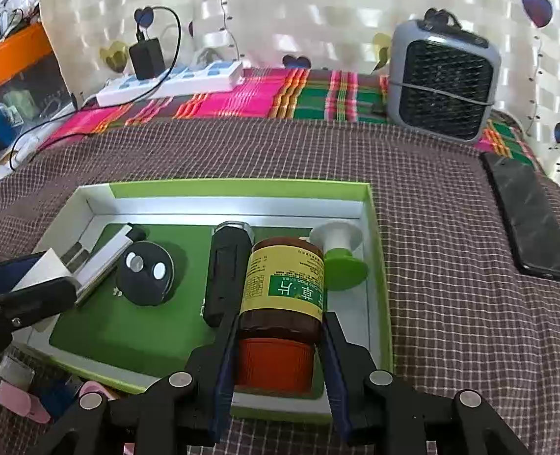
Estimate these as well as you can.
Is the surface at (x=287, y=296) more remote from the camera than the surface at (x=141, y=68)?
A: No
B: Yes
A
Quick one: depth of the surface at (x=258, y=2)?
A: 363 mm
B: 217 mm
A
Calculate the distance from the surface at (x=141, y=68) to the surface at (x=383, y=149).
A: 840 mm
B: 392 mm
B
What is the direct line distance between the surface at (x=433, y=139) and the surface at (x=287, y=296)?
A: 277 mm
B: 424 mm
A
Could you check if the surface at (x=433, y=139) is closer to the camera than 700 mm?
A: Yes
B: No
A
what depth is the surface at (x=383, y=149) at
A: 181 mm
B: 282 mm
B
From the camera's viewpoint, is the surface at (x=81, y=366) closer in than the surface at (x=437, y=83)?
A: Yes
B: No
A
